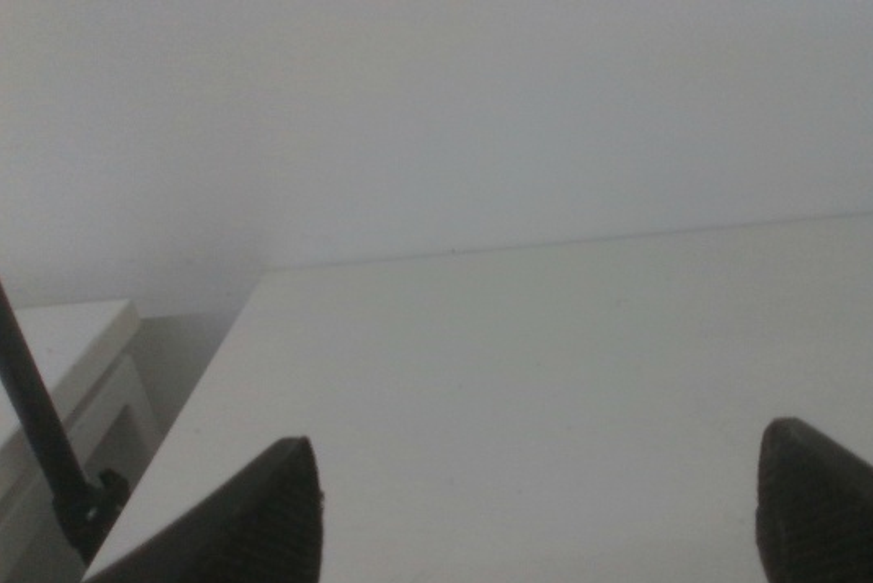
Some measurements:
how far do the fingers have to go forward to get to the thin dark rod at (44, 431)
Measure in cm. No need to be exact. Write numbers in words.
twenty-six centimetres

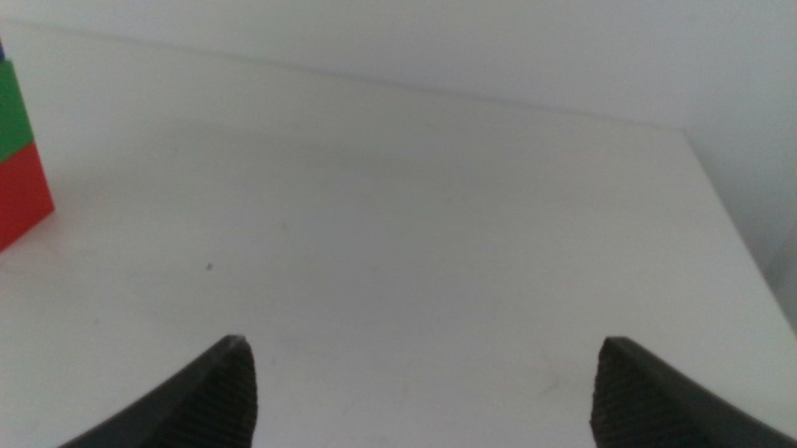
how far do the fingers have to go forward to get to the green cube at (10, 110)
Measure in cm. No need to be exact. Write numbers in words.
twenty-three centimetres

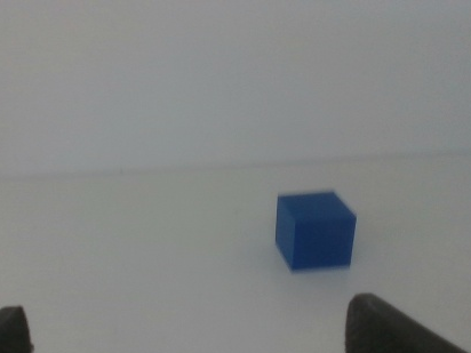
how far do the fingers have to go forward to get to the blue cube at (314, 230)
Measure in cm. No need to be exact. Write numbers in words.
twenty-nine centimetres

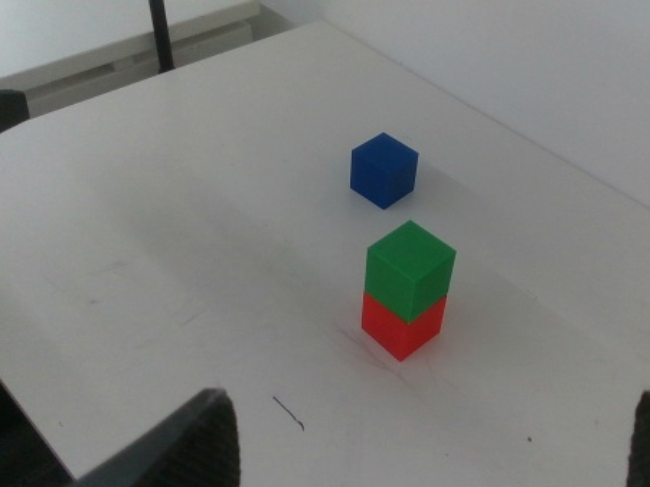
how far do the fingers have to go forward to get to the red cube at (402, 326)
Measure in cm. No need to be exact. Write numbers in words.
thirty-eight centimetres

